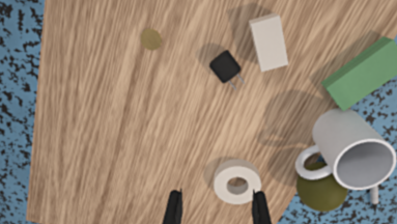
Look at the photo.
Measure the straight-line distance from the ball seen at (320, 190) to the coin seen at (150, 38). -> I'd say 277 millimetres.
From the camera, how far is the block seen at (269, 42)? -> Around 308 millimetres.
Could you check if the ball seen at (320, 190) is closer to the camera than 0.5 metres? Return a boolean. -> true
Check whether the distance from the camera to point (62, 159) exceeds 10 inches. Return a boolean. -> true
